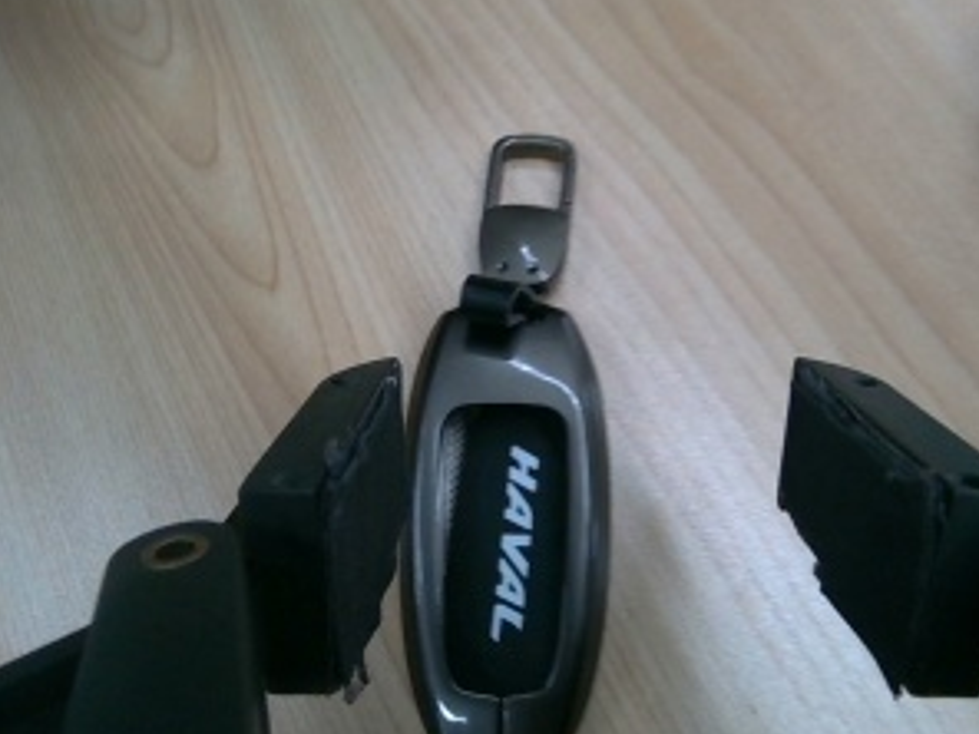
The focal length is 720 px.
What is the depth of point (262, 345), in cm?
16.7
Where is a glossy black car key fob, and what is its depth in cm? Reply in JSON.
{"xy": [507, 517], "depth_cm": 14.3}
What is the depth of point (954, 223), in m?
0.175
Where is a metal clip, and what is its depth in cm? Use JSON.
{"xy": [524, 236], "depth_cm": 16.5}
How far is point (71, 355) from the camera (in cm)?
16.6
